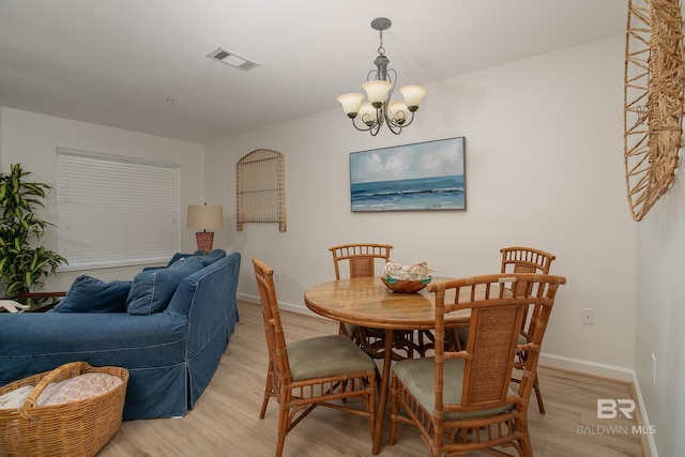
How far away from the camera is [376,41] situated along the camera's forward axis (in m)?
2.40

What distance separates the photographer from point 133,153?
4.71 meters

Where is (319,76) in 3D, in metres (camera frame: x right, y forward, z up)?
(-0.21, 2.99, 1.37)

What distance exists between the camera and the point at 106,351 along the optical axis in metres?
1.92

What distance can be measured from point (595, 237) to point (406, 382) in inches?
75.9

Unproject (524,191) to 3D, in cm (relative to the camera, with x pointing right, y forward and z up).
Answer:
(149, 271, 30)

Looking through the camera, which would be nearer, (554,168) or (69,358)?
(69,358)

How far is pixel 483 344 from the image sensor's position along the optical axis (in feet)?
3.88

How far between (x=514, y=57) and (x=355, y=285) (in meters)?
2.21

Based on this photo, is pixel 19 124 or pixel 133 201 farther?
pixel 133 201

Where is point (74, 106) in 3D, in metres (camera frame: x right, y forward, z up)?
(-2.96, 3.67, 1.35)

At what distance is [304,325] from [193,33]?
2.87 metres

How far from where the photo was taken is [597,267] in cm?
244

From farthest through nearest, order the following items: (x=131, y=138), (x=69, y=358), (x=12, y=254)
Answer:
1. (x=131, y=138)
2. (x=12, y=254)
3. (x=69, y=358)

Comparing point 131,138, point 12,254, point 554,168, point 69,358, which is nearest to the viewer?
point 69,358

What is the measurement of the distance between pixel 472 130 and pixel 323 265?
7.18 feet

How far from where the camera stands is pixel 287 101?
362 cm

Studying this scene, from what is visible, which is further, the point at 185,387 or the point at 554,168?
the point at 554,168

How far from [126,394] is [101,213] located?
3334mm

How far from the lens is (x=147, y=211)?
193 inches

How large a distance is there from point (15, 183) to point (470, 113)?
4.60 meters

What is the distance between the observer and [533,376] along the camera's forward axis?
1256 mm

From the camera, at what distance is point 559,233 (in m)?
2.57
